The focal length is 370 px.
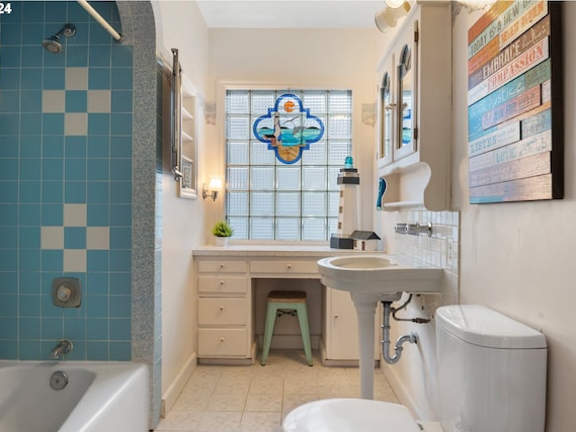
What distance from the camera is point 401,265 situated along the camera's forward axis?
5.56 ft

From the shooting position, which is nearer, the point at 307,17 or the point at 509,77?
the point at 509,77

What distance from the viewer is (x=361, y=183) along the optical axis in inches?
117

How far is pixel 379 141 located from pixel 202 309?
5.35ft

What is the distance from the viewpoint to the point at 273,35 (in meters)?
3.00

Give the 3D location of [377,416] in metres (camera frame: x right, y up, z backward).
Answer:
(0.26, -0.58, -1.08)

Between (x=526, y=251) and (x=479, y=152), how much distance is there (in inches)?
14.1

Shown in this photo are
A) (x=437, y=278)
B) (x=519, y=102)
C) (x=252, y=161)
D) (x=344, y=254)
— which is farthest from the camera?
(x=252, y=161)

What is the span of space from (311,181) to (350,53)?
3.55 feet

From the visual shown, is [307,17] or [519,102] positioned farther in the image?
[307,17]

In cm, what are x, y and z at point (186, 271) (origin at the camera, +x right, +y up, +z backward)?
(-66, -36, -241)

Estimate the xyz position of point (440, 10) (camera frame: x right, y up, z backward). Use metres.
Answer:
(0.62, 0.83, -1.49)

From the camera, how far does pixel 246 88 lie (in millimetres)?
3031

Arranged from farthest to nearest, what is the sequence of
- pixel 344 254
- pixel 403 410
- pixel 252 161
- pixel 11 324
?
pixel 252 161 → pixel 344 254 → pixel 11 324 → pixel 403 410

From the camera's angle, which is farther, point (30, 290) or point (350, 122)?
point (350, 122)

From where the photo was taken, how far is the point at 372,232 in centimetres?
266

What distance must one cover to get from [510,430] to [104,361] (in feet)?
5.76

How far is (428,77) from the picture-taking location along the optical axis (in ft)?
4.88

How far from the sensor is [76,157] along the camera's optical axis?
6.14ft

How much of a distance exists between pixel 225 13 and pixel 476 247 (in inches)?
98.4

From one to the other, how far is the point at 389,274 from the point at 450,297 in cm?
25

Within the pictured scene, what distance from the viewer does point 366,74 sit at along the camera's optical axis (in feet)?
9.80

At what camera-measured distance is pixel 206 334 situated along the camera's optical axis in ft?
8.52
